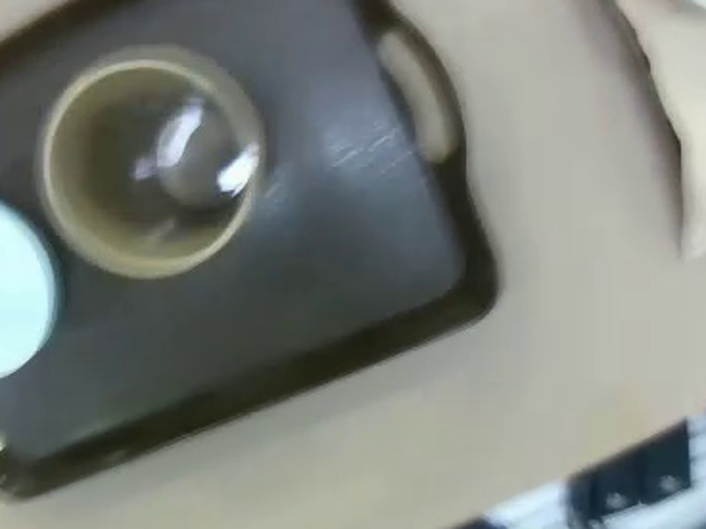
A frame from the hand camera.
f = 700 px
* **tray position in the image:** (332, 244)
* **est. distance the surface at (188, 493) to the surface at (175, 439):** 65 millimeters.
